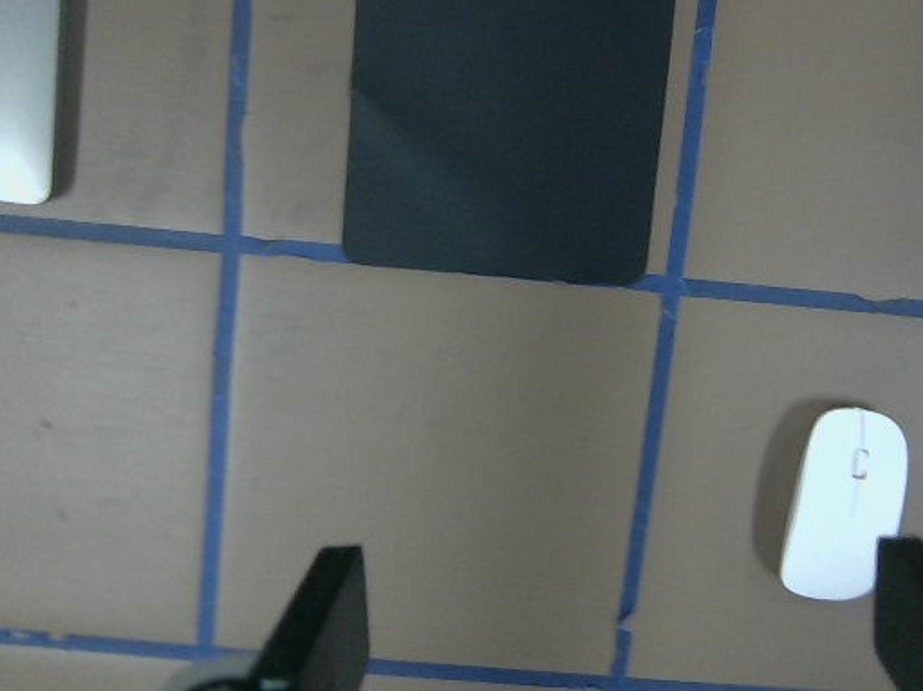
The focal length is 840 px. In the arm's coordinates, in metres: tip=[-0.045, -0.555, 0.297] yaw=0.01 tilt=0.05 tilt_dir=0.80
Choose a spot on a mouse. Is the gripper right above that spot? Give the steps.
Mouse: pixel (857, 460)
Going straight down, the gripper lands at: (557, 322)
Error right in the picture ≈ 0.164 m
Error up in the picture ≈ -0.080 m
Picture right, in the arm's axes = (cos(yaw), sin(yaw)) = (cos(0.01), sin(0.01)) = (1.000, 0.010)
Picture up, in the arm's axes = (-sin(yaw), cos(yaw)) = (-0.010, 1.000)
Move = error right * picture right + error up * picture up = 0.164 * (1.000, 0.010) + (-0.080) * (-0.010, 1.000) = (0.165, -0.078) m
Goal = tip + move = (-0.045, -0.555) + (0.165, -0.078) = (0.120, -0.633) m
Length of the move = sqrt(0.165^2 + (-0.078)^2) = 0.183 m
Lined up (within 0.02 m)? 0.183 >= 0.02, so no
